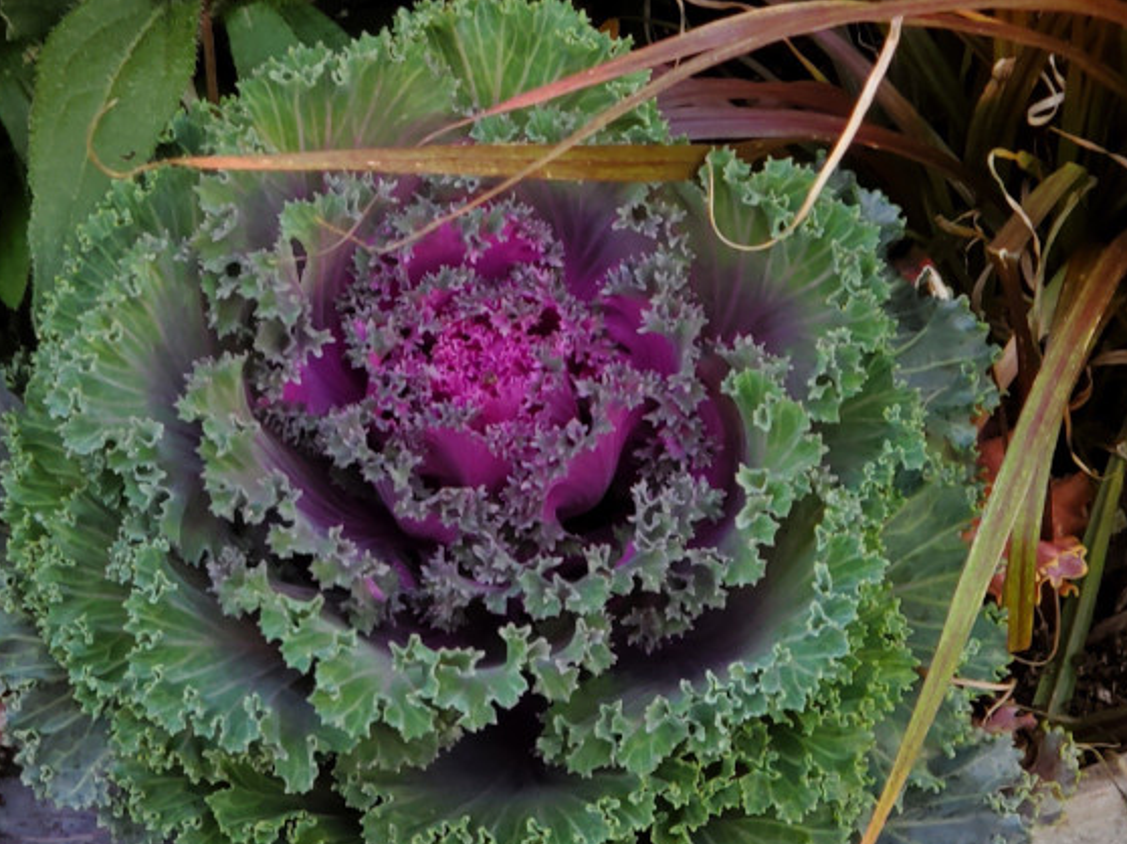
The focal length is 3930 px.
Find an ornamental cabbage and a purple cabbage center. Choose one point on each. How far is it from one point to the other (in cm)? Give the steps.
Ornamental cabbage: at (479, 618), depth: about 94.0 cm
Purple cabbage center: at (514, 427), depth: about 92.3 cm
Gap across the image: about 4.8 cm
Depth gap = 94.0 - 92.3 = 1.7 cm
Distance = sqrt(gap across the image^2 + depth gap^2) = sqrt(4.8^2 + 1.7^2) = 5.1 cm
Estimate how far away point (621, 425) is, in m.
0.94
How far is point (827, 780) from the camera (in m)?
0.92
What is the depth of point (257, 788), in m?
0.93
